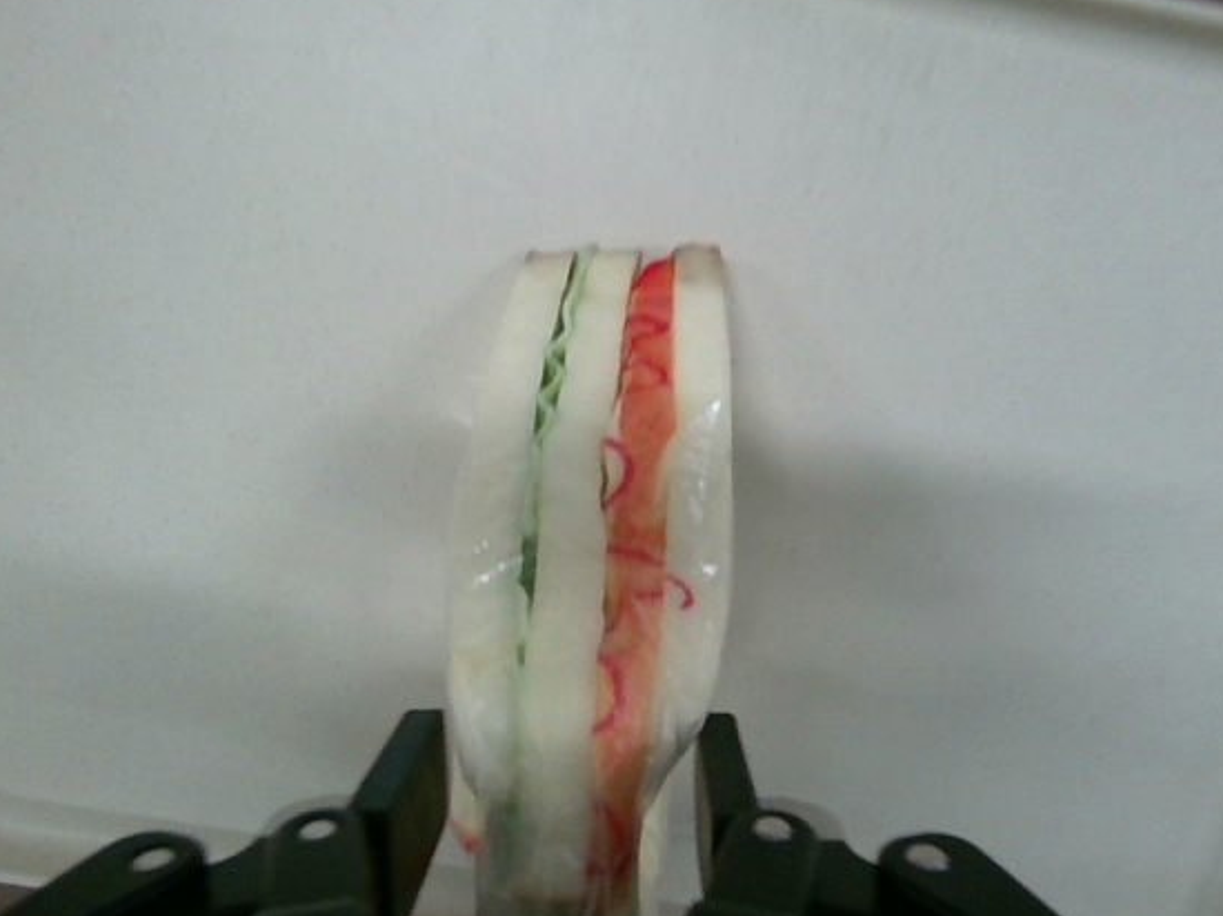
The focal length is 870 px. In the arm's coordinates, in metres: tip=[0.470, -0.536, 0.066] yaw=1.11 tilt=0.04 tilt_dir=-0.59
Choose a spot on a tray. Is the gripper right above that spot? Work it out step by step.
Tray: pixel (243, 176)
Spot straight below the gripper: (573, 752)
Error right in the picture ≈ -0.077 m
Error up in the picture ≈ 0.113 m
Picture right, in the arm's axes = (cos(yaw), sin(yaw)) = (cos(1.11), sin(1.11)) = (0.445, 0.896)
Picture up, in the arm's axes = (-sin(yaw), cos(yaw)) = (-0.896, 0.445)
Move = error right × picture right + error up × picture up = -0.077 × (0.445, 0.896) + 0.113 × (-0.896, 0.445) = (-0.136, -0.019) m
Target = tip + move = (0.470, -0.536) + (-0.136, -0.019) = (0.334, -0.555) m
Distance to move = √((-0.136)² + (-0.019)²) = 0.137 m
Lined up (within 0.02 m)? 0.137 ≥ 0.02, so no
